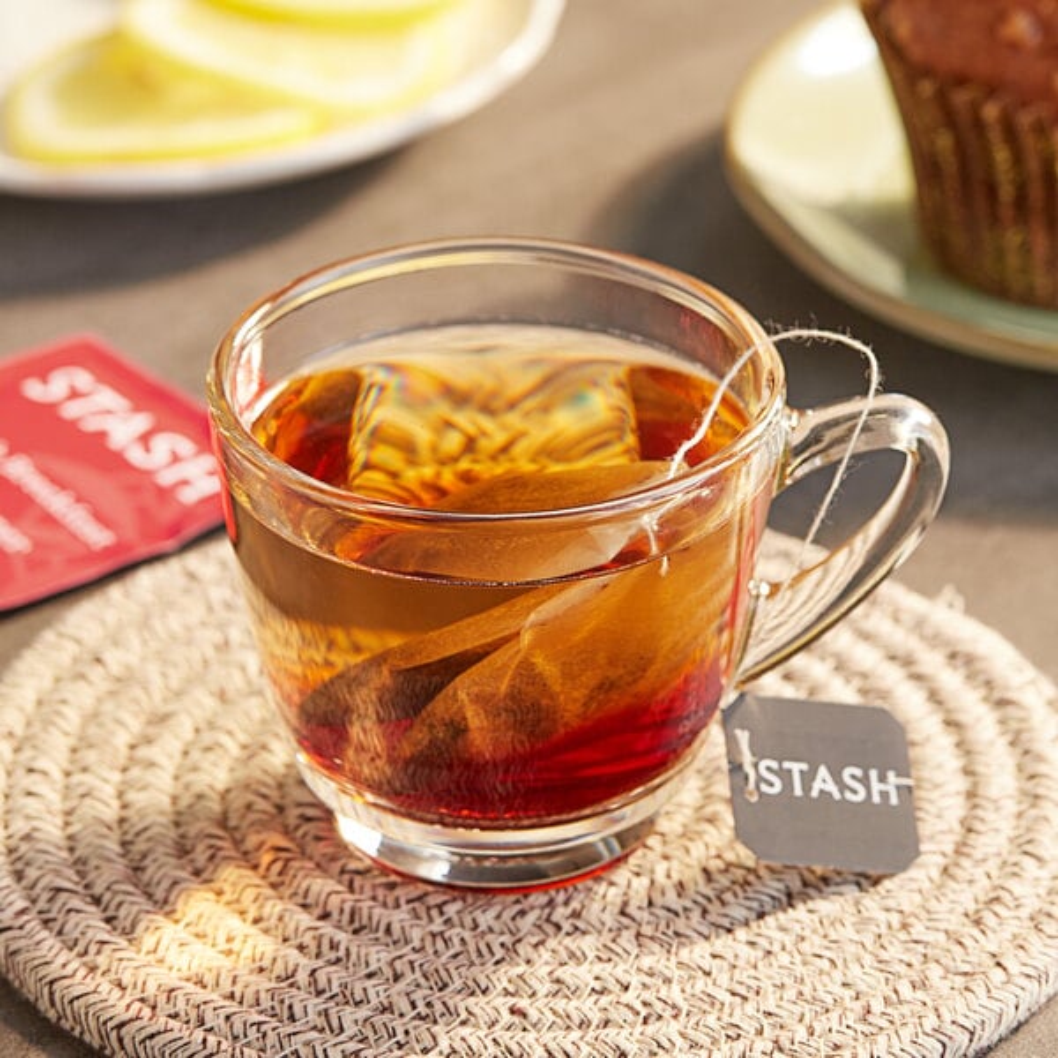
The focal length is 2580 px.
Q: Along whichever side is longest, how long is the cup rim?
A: roughly 85 mm
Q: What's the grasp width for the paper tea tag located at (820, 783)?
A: roughly 28 mm
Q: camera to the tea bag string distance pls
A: roughly 371 mm
